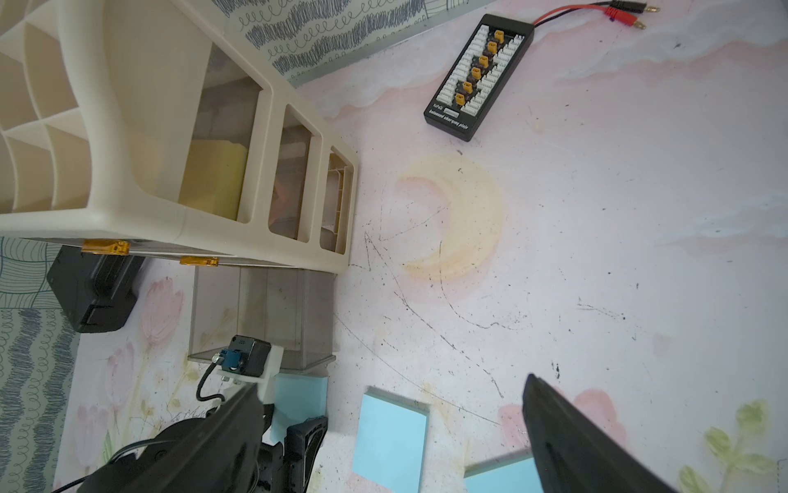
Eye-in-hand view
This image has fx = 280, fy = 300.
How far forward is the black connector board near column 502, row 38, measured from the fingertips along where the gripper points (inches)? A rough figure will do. Roughly 13 inches.
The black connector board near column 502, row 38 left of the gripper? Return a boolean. False
